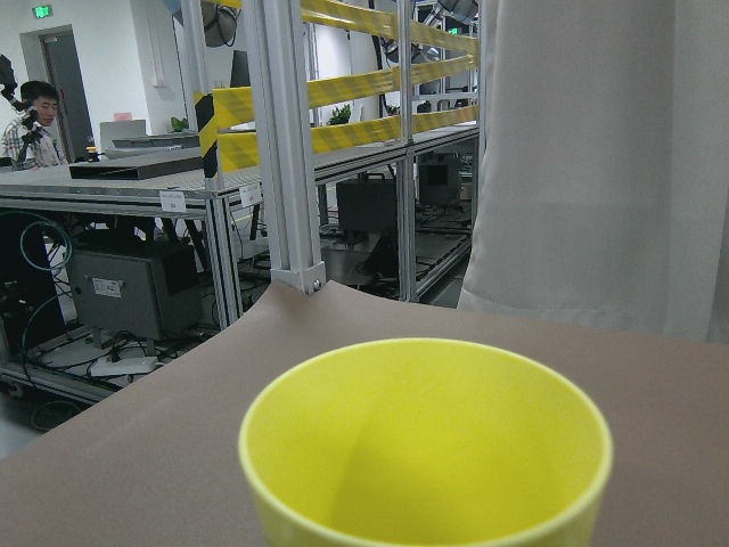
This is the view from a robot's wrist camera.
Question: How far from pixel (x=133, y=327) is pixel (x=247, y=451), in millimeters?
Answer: About 2006 millimeters apart.

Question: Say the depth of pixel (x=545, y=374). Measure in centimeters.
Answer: Depth: 13.4 centimeters.

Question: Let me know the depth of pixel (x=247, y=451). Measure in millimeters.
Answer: About 112 millimeters.

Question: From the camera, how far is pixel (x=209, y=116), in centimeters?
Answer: 122.8 centimeters from the camera.

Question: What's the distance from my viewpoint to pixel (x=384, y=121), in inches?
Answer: 82.0 inches from the camera.

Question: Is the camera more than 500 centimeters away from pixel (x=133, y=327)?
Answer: No

